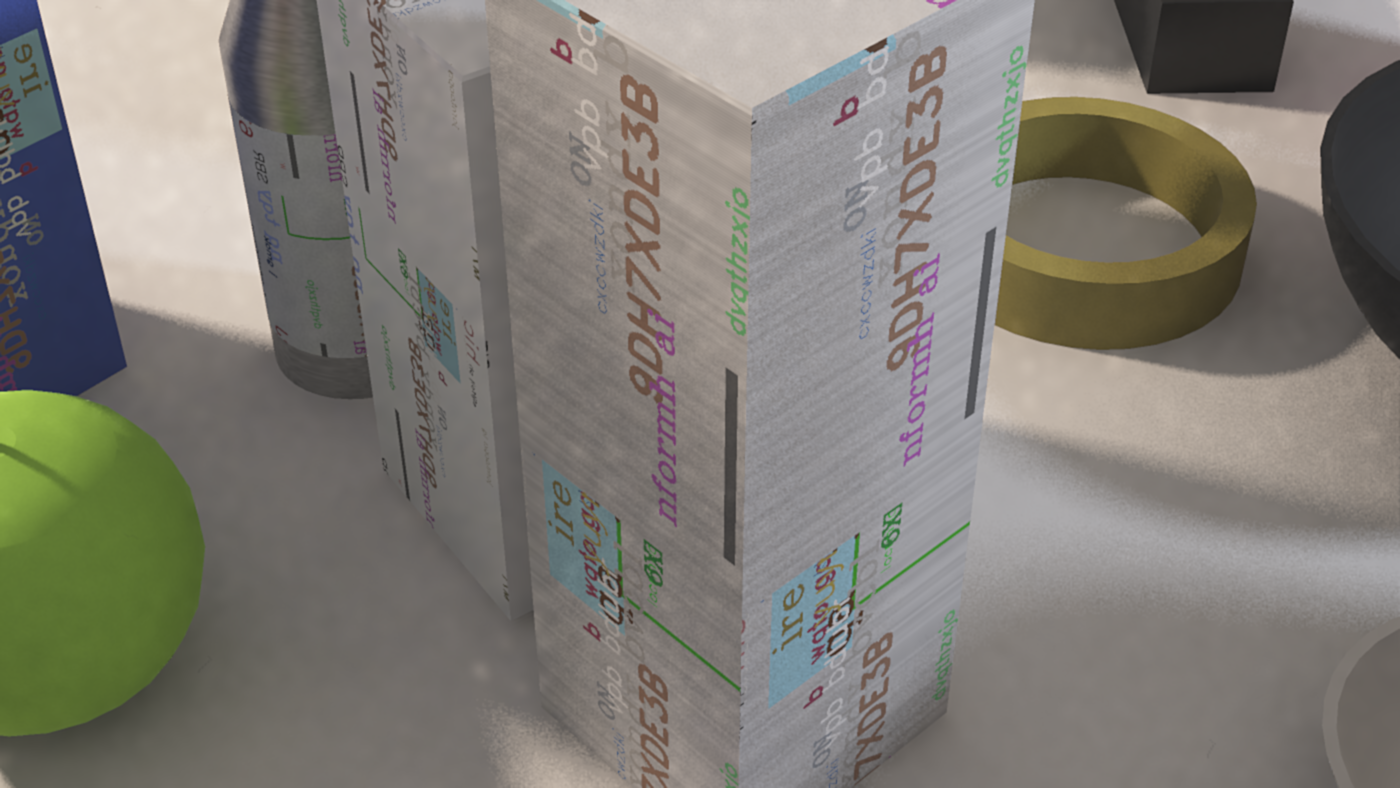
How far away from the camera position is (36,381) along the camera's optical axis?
1.784 ft

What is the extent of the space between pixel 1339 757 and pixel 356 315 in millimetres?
272

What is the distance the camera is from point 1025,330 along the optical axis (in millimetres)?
576

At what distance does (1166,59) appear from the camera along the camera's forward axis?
2.184ft

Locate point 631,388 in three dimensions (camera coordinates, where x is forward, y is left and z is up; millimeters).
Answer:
(373, 13, 1)

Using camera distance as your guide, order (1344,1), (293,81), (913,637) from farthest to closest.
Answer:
(1344,1)
(293,81)
(913,637)

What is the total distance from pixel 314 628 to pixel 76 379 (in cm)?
11.6

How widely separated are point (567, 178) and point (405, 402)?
15.5 cm

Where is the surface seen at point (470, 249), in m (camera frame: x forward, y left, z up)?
(0.422, 0.048, 0.030)

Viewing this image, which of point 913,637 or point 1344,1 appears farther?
point 1344,1

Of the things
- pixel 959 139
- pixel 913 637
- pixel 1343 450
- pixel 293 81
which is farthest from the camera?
pixel 1343 450

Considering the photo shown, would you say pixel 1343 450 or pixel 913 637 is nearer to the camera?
pixel 913 637

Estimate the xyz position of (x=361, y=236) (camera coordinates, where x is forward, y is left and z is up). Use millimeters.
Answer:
(477, 80, 37)

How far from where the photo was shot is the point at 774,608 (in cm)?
38.9

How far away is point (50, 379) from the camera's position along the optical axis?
1.796ft

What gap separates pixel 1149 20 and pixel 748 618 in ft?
1.179

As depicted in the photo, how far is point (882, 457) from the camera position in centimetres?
39.0

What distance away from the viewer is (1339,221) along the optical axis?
20.62 inches

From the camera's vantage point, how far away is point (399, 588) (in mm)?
503

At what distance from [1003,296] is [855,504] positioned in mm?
197

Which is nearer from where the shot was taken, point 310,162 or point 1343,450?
point 310,162

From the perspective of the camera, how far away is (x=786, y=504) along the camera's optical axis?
37.3 centimetres

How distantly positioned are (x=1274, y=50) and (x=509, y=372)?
33.8 cm
